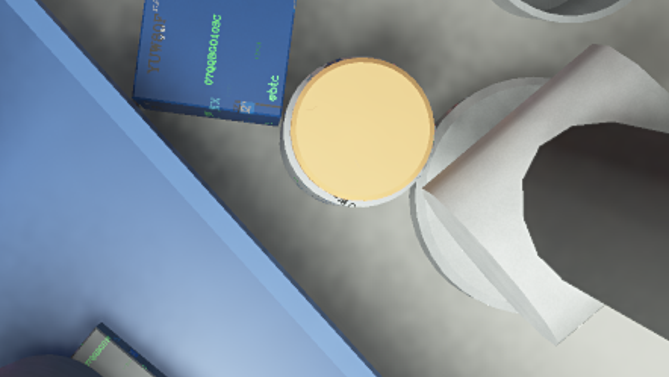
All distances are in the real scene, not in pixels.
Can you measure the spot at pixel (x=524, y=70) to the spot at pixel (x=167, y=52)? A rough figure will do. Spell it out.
one hundred eighty-one millimetres
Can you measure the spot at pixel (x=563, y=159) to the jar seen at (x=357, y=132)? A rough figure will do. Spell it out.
ninety-one millimetres
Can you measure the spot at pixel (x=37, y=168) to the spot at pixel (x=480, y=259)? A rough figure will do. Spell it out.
two hundred twenty-one millimetres
